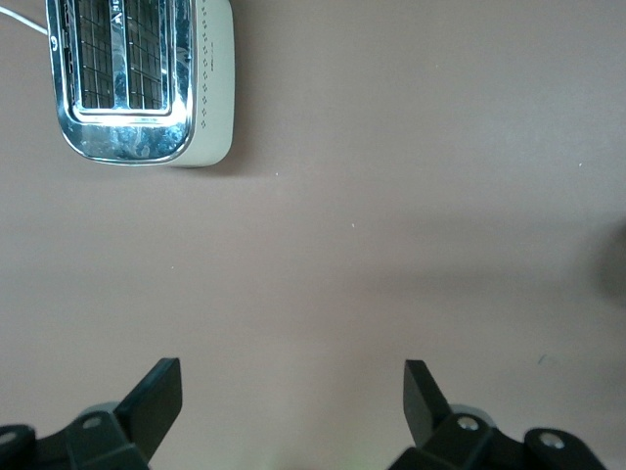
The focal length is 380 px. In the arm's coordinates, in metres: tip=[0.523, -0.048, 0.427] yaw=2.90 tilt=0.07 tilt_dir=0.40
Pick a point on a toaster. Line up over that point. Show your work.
Toaster: at (144, 68)
Going straight down, the gripper lands at: (325, 243)
Offset right in the picture: about -0.202 m
Offset up in the picture: about 0.225 m
Picture right, in the arm's axes = (cos(yaw), sin(yaw)) = (cos(2.90), sin(2.90)) = (-0.971, 0.239)
Picture up, in the arm's axes = (-sin(yaw), cos(yaw)) = (-0.239, -0.971)
Move = offset right * picture right + offset up * picture up = -0.202 * (-0.971, 0.239) + 0.225 * (-0.239, -0.971) = (0.142, -0.267) m
New position = tip + move = (0.523, -0.048) + (0.142, -0.267) = (0.665, -0.315) m
Length of the move = sqrt(0.142^2 + (-0.267)^2) = 0.302 m
Lined up before the move (within 0.02 m)? 0.302 >= 0.02, so no
